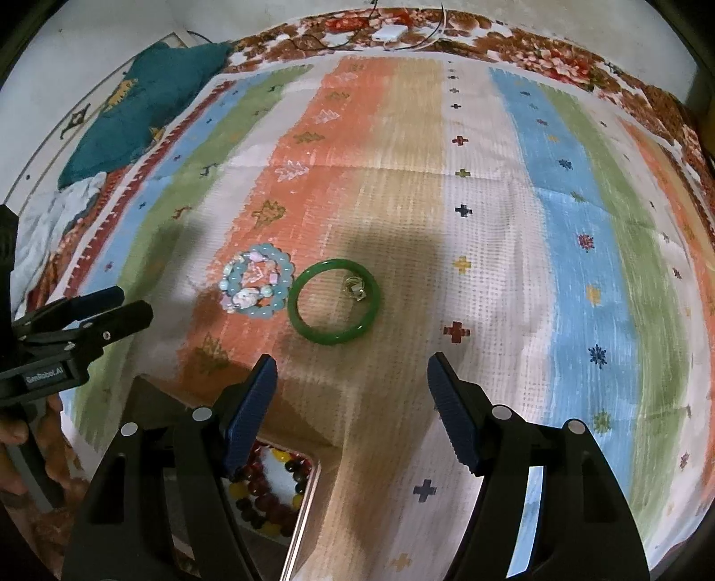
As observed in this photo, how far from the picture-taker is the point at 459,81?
363 mm

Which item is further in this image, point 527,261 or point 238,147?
point 238,147

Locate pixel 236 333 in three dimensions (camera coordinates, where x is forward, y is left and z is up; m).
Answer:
(0.216, 0.102, -0.035)

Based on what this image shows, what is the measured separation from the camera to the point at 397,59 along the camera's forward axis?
0.42 metres

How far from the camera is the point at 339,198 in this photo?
0.27 m

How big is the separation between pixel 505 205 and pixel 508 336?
13.2 centimetres

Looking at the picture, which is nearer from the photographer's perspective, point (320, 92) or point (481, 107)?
point (481, 107)

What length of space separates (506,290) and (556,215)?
11.8 centimetres

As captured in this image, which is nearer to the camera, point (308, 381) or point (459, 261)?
point (308, 381)

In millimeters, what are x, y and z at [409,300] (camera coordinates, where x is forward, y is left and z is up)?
(210, -41, -6)

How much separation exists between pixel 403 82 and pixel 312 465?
0.53 metres

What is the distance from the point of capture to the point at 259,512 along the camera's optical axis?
14.6cm

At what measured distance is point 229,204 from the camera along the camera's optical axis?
0.941 feet

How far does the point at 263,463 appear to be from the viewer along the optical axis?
166mm

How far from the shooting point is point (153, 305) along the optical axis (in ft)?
0.79

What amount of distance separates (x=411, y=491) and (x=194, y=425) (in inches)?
5.64

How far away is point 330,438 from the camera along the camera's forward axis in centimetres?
17.4

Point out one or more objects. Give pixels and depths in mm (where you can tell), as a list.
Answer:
- pale blue beaded bracelet [258, 286]
- striped cloth [558, 223]: 217 mm
- green jade bangle [334, 301]
- small metal ring [355, 286]
- metal box [267, 484]: 158 mm
